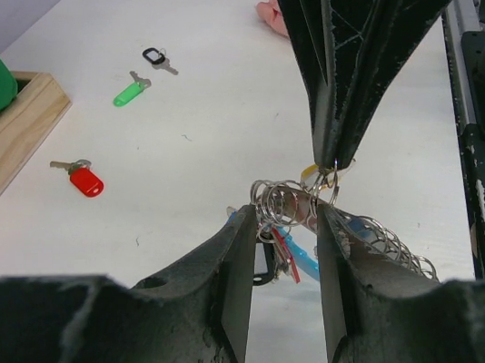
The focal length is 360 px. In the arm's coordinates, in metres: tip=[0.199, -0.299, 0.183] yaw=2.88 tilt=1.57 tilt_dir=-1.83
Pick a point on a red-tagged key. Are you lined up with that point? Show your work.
Red-tagged key: at (84, 181)
Where the gripper would land if lowered vertically: (288, 223)
Error right in the image ≈ -0.244 m
Error up in the image ≈ 0.154 m
Image right, in the arm's axes = (cos(yaw), sin(yaw)) = (cos(2.88), sin(2.88)) = (-0.966, 0.259)
Image up, in the arm's axes = (-sin(yaw), cos(yaw)) = (-0.259, -0.966)
Move = error right × image right + error up × image up = -0.244 × (-0.966, 0.259) + 0.154 × (-0.259, -0.966) = (0.196, -0.212) m
Target = tip + move = (0.199, -0.299) + (0.196, -0.212) = (0.395, -0.511) m
Distance to move = √(0.196² + (-0.212)²) = 0.289 m
Lined up (within 0.02 m)? 0.289 ≥ 0.02, so no
